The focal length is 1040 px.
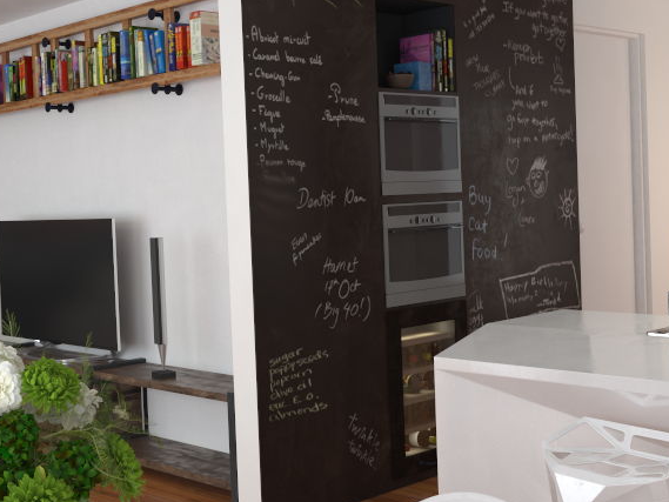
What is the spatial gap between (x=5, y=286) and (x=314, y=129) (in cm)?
272

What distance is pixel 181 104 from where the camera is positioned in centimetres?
522

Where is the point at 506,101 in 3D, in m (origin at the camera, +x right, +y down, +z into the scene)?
(0.87, -0.76, 5.41)

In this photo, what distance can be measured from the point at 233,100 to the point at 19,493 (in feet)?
9.89

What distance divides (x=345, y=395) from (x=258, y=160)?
1.12 m

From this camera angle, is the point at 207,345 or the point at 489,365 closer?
the point at 489,365

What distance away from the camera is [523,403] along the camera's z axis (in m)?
2.90

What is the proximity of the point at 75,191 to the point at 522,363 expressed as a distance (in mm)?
3712

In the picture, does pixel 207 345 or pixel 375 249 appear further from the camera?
pixel 207 345

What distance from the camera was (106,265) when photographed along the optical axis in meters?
5.43

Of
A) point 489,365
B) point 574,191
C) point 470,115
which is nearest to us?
point 489,365

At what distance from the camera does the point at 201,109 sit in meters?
5.12

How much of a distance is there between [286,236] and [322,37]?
0.87 metres

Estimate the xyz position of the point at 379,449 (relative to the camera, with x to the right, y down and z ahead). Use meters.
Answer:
(0.20, 0.88, 4.71)

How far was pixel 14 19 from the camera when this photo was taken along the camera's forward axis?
20.4 feet

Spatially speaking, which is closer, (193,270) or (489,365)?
(489,365)

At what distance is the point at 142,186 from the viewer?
549 cm

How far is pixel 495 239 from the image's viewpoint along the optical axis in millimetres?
5350

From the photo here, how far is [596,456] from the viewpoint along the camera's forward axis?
8.40ft

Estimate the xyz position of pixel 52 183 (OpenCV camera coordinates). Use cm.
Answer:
(-168, -40, 610)

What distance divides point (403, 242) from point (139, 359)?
1.66 meters

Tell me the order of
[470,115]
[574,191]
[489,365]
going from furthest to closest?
[574,191]
[470,115]
[489,365]

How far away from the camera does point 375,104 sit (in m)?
4.67
